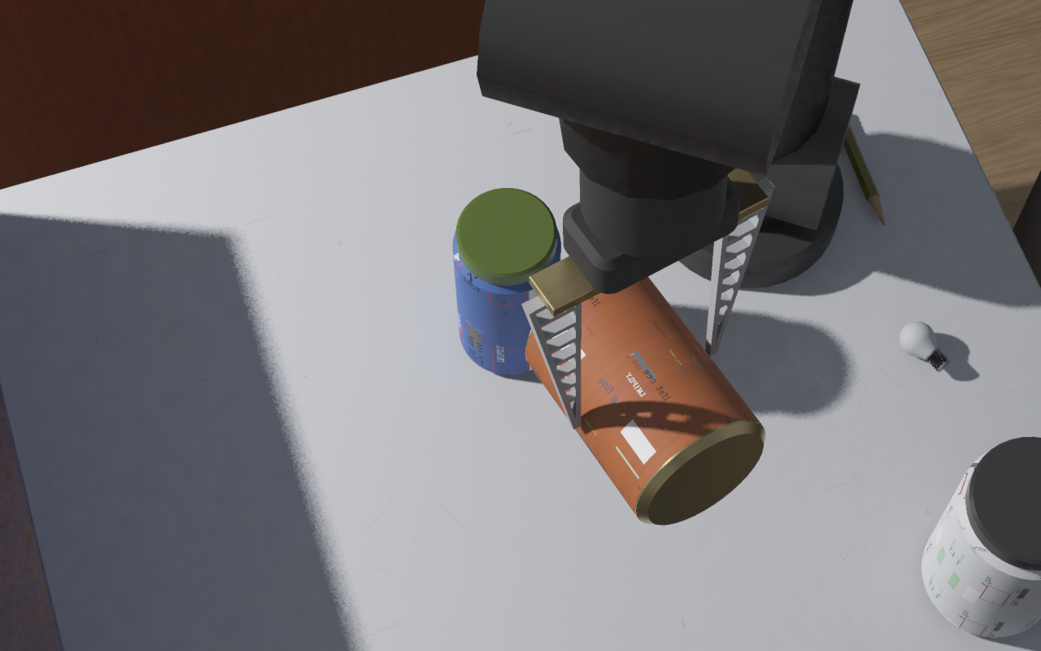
Prompt: If you stretched a string from the spot at pixel 824,209 straight to the can at 656,407, how long would it be?
1. 1.38 m
2. 0.29 m
3. 0.49 m
4. 0.82 m
Response: 3. 0.49 m

Prompt: Check which of the can at 656,407 and the pencil at 863,173 is farther from the camera.
1. the can
2. the pencil
Response: 2. the pencil

Prompt: how far away is the jar at 499,273 from the camera in this shot
1. 0.72 m
2. 2.10 m
3. 1.23 m
Response: 3. 1.23 m

